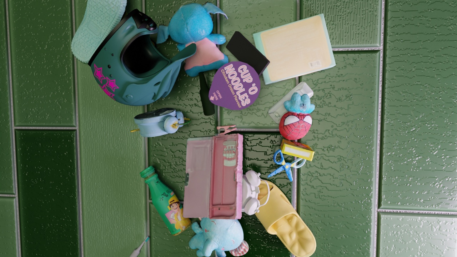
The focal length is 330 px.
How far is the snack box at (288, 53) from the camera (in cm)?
89.0
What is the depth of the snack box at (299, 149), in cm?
85.7
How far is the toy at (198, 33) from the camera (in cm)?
90.8
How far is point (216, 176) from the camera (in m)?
0.892
